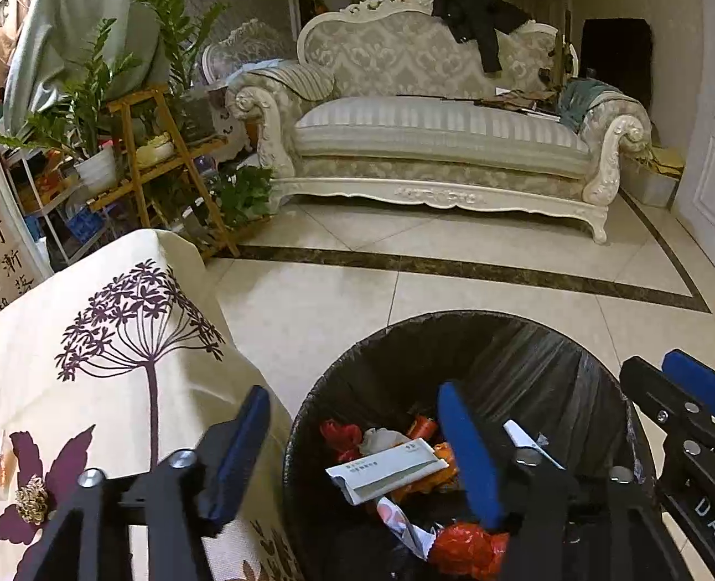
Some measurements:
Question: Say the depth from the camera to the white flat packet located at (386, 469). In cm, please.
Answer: 21.6 cm

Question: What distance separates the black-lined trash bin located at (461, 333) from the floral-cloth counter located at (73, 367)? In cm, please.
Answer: 31.3 cm

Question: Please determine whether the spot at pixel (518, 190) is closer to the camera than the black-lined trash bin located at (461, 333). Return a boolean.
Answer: False

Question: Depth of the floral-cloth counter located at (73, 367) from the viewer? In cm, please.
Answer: 16.8 cm

